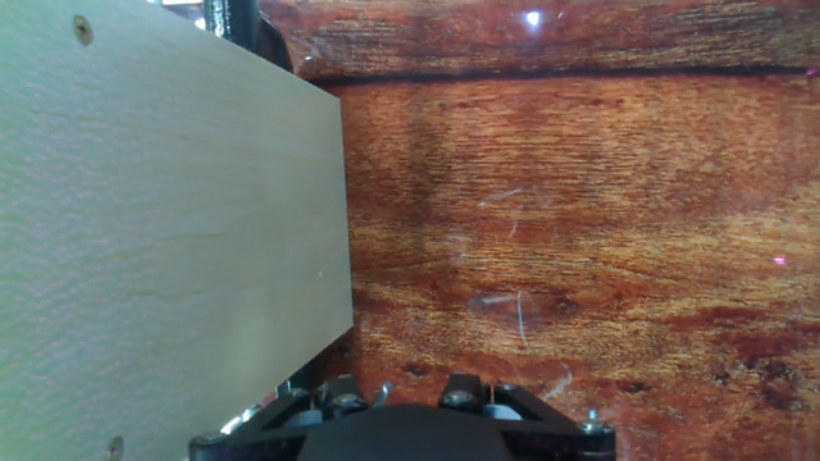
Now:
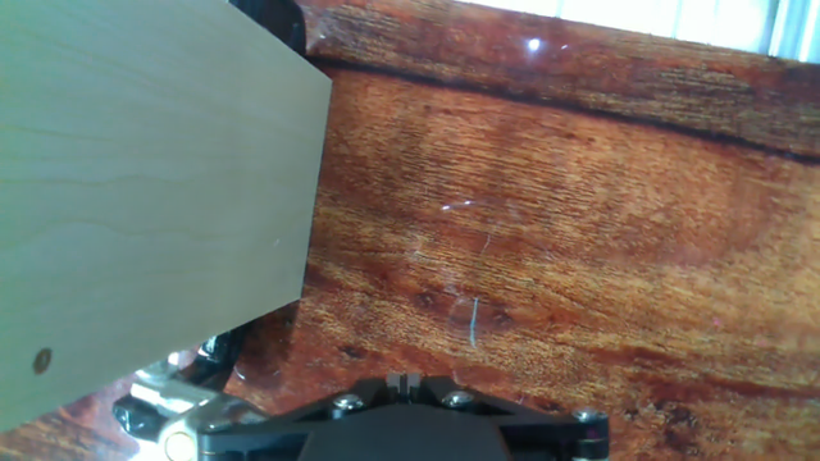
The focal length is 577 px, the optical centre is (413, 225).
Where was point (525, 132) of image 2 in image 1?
[549, 108]
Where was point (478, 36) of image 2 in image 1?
[479, 21]
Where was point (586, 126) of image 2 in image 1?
[611, 88]
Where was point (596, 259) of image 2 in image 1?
[652, 224]
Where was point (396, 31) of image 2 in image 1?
[394, 35]
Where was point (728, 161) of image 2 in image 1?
[769, 93]
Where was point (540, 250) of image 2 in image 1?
[590, 227]
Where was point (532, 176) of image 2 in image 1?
[566, 151]
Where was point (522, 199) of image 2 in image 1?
[560, 177]
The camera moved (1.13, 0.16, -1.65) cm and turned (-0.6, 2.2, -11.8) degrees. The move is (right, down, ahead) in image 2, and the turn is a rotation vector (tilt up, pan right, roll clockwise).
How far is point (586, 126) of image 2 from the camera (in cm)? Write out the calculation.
Same point in image 1: (611, 88)
Lens distortion: small
With the camera's turn undone = (611, 88) rotated by (0.6, -2.2, 11.8) degrees = (611, 124)
Parallax in x = 611 - 586 = 25 px
Pixels from centre = 611 - 413 = 198 px
Depth = (focal length * move right - pixels from centre * move ahead) / parallax = (577 * 1.13 - 198 * (-1.65)) / 25 = (652.01 - (-326.7)) / 25 = 978.71 / 25 = 39.1 cm
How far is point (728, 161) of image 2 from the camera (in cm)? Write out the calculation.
Same point in image 1: (769, 93)
Lens distortion: small
With the camera's turn undone = (769, 93) rotated by (0.6, -2.2, 11.8) degrees = (759, 162)
Parallax in x = 759 - 728 = 31 px
Pixels from centre = 759 - 413 = 346 px
Depth = (focal length * move right - pixels from centre * move ahead) / parallax = (577 * 1.13 - 346 * (-1.65)) / 31 = (652.01 - (-570.9)) / 31 = 1222.91 / 31 = 39.4 cm
